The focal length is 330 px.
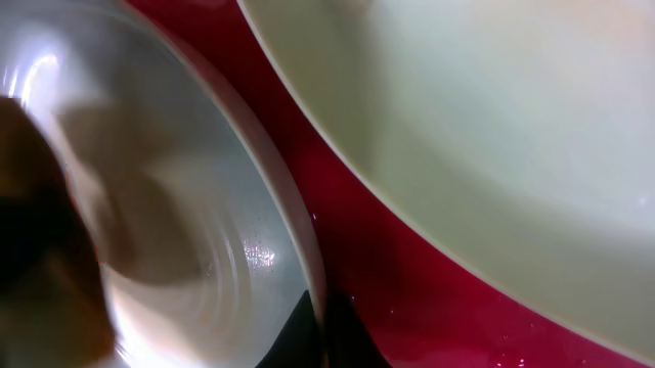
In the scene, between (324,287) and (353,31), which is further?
(324,287)

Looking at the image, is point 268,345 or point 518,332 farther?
point 268,345

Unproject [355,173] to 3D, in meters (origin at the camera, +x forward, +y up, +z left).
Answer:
(0.084, 0.002, -0.008)

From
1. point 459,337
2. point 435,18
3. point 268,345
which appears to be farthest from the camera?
point 268,345

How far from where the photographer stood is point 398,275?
87mm

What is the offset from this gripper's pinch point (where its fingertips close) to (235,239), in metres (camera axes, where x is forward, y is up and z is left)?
(0.010, 0.017, 0.028)

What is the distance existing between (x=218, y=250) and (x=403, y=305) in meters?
0.06

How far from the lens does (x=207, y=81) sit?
0.301 ft

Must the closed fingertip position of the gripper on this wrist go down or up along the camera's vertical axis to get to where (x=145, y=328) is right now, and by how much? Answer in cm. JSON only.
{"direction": "down", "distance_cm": 2.3}

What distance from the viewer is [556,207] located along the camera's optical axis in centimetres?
6.4

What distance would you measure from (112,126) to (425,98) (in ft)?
0.33

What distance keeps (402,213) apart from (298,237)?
0.03 metres

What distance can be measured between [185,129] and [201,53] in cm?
2.2

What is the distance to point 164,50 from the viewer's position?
0.09 meters

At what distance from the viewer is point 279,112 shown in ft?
0.29

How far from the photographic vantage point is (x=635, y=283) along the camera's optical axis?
6.1 cm

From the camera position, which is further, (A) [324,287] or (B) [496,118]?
(A) [324,287]

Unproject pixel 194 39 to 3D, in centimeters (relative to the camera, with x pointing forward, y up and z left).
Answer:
(9.2, 4.0, 3.6)

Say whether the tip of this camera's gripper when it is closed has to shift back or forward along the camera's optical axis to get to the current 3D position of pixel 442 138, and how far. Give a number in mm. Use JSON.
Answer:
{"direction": "back", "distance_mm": 24}

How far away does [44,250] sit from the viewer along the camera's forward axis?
0.313ft

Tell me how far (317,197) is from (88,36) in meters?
0.09

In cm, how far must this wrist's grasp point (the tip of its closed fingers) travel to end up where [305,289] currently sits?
0.7

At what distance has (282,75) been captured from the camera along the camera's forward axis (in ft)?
0.28

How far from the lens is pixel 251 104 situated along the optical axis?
0.301ft

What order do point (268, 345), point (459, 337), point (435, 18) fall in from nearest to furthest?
point (435, 18) < point (459, 337) < point (268, 345)

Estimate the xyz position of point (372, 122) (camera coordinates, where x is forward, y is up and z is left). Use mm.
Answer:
(77, 14, -11)

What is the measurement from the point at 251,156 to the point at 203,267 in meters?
0.05
